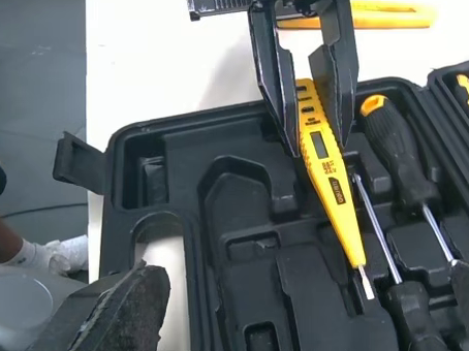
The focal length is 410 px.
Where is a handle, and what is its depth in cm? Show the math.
Location: (388, 131)
Endpoints: (382, 160), (416, 143)
Span in pixels = sqrt((416 - 382)**2 + (160 - 143)**2) = 38 px
Physical span ~ 2.1 cm
Depth = focal length * physical span / span in pixels = 410 * 2.1 / 38 = 22.7 cm
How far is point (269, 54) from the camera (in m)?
0.19
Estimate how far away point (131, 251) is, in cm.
19.4
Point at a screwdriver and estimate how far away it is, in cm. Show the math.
Location: (319, 149)
Endpoints: (318, 195), (348, 184)
Span in pixels = sqrt((348 - 318)**2 + (195 - 184)**2) = 32 px
Physical span ~ 1.5 cm
Depth = focal length * physical span / span in pixels = 410 * 1.5 / 32 = 19.2 cm
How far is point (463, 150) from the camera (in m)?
0.21
